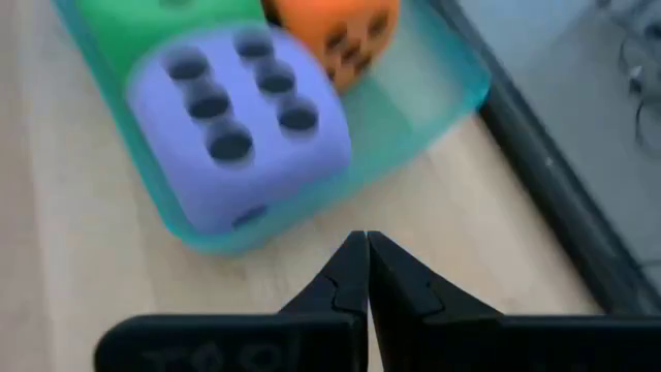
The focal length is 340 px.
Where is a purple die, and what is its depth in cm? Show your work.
Location: (234, 103)
Endpoints: (198, 32), (283, 197)
Apparent size = √((283 - 198)² + (197 - 32)²) = 186 px
Real size ≈ 8.5 cm
Depth = focal length × real size / apparent size = 340 × 8.5 / 186 = 15.5 cm
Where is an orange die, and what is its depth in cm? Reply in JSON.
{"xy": [343, 27], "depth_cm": 18.7}
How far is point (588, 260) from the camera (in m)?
0.231
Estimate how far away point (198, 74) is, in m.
0.146
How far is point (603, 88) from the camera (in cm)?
168.2
